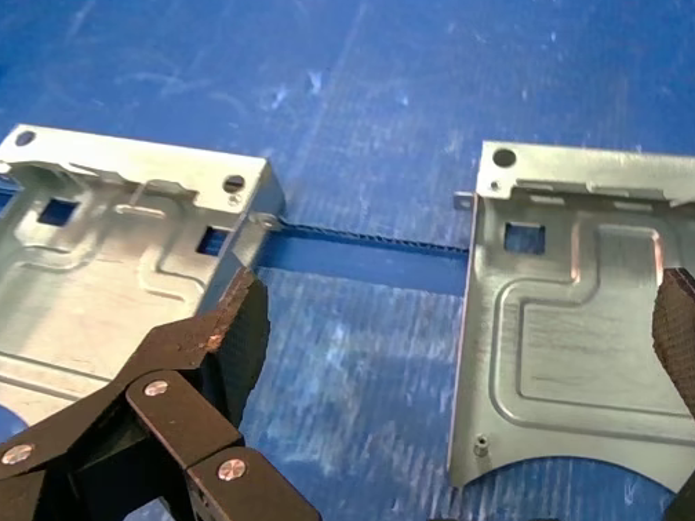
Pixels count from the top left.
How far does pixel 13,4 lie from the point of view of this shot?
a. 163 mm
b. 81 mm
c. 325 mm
c
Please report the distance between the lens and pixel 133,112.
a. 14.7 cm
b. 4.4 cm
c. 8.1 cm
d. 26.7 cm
d
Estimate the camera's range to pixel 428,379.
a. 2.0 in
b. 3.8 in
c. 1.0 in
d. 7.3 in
d
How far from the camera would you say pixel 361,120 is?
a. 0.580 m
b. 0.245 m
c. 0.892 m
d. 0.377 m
b
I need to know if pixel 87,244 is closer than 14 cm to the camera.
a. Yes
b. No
b
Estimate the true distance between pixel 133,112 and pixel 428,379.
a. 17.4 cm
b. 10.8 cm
a
